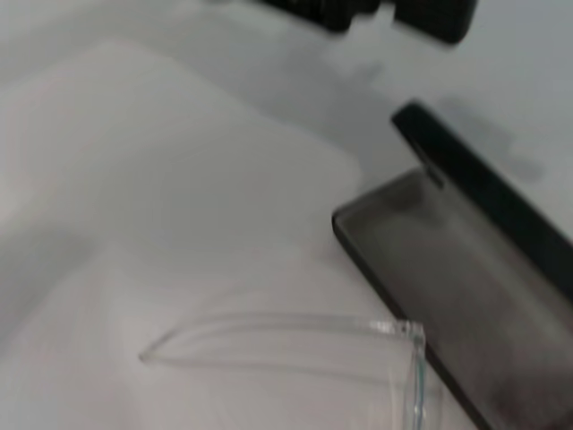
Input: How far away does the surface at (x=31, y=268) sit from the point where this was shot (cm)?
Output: Seen from the camera, the surface at (x=31, y=268) lies at a depth of 30.6 centimeters.
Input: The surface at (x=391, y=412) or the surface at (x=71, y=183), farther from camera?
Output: Between the surface at (x=391, y=412) and the surface at (x=71, y=183), the object deeper in the scene is the surface at (x=71, y=183).
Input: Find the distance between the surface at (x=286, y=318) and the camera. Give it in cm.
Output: The depth of the surface at (x=286, y=318) is 27.7 centimeters.
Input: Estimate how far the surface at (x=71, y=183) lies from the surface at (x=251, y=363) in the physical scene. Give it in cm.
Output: The 3D distance between the surface at (x=251, y=363) and the surface at (x=71, y=183) comes to 16.5 centimeters.
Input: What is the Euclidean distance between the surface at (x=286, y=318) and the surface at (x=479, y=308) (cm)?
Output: Going straight from the surface at (x=286, y=318) to the surface at (x=479, y=308) covers 9.5 centimeters.
